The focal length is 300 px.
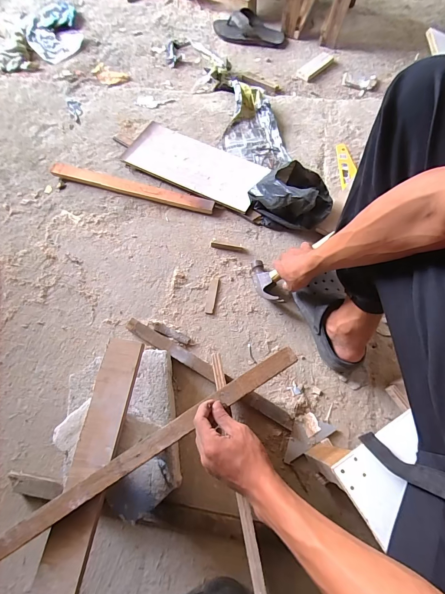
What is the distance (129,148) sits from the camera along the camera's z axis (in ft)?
2.888

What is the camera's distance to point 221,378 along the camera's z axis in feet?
1.653

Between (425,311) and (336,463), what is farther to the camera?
(336,463)

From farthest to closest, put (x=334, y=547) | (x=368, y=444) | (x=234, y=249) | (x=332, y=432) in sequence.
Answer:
(x=234, y=249) → (x=332, y=432) → (x=368, y=444) → (x=334, y=547)

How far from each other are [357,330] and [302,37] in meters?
1.223

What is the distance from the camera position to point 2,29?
112.0 centimetres

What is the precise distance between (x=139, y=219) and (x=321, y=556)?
2.531 ft

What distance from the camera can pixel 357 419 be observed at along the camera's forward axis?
638 mm

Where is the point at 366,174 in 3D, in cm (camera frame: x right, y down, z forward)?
(21.3, -18.1, 44.7)

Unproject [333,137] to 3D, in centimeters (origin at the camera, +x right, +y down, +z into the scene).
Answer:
(34.2, -48.9, 92.6)

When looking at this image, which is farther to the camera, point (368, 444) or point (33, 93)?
point (33, 93)

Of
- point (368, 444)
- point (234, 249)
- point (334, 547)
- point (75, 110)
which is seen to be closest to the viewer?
point (334, 547)

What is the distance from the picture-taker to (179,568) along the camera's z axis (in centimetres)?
54.9

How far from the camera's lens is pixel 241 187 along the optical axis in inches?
32.27

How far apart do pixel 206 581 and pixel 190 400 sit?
1.011 ft

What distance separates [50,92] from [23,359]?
0.863 meters

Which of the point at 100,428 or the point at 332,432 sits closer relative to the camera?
the point at 100,428

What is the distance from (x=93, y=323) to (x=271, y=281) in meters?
0.431

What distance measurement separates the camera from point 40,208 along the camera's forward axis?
83.1 cm

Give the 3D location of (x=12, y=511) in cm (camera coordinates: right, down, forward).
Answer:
(-40.8, 41.7, 58.6)

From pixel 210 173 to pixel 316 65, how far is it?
0.664 meters

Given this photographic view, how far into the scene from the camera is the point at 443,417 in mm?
326

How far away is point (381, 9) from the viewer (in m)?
1.267
